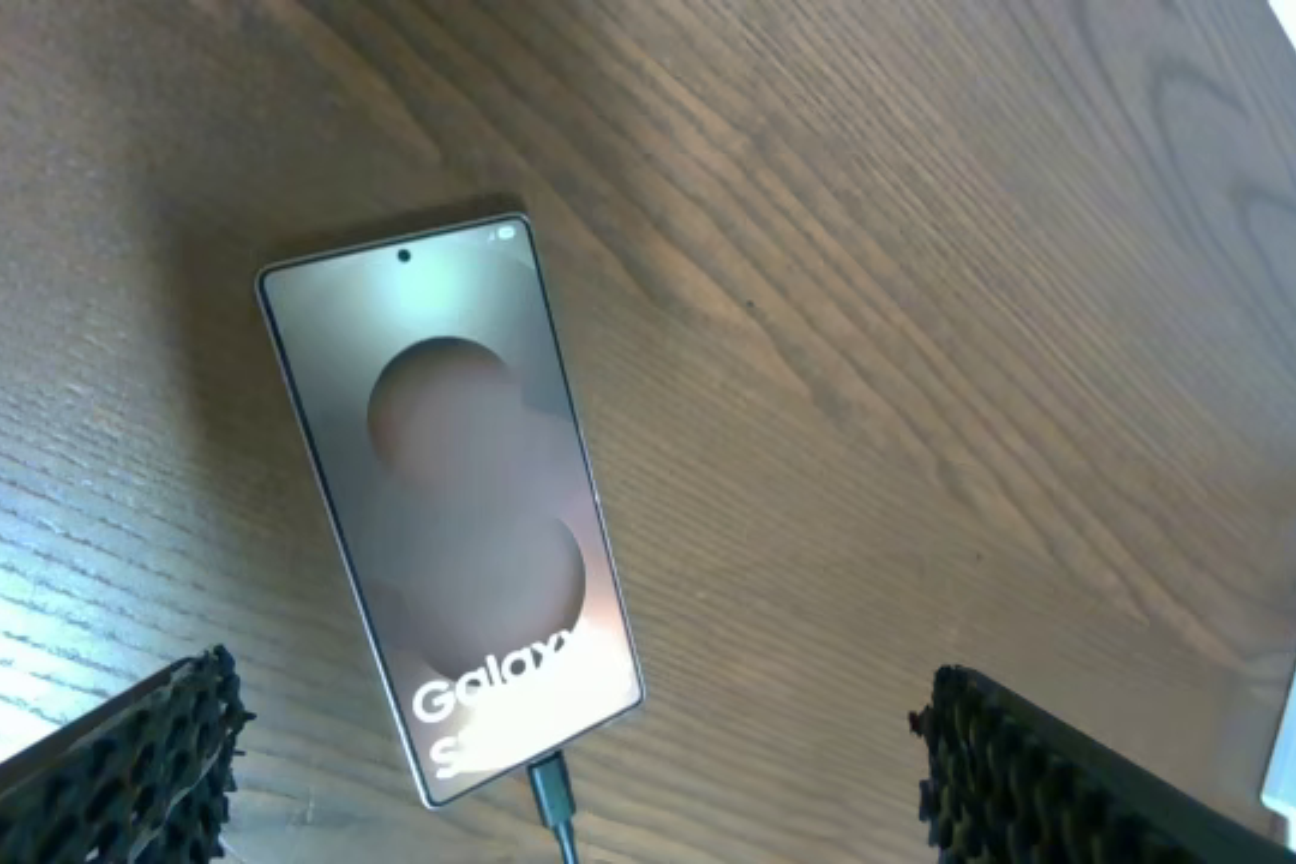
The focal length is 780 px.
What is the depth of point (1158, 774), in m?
0.46
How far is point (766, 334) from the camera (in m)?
0.28
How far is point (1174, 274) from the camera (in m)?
0.42
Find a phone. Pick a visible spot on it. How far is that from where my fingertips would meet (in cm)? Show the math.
Where the fingertips would meet: pixel (590, 709), depth ≈ 9.5 cm
Phone: pixel (409, 315), depth ≈ 21.2 cm
Forward = object depth − fingertip depth = 21.2 − 9.5 = 11.7 cm
Right of the fingertips ≈ -5.0 cm
Down from the fingertips ≈ -6.6 cm
Total distance = √(forward² + right² + down²) = √(11.7² + (-5.0)² + (-6.6)²) = 14.3 cm
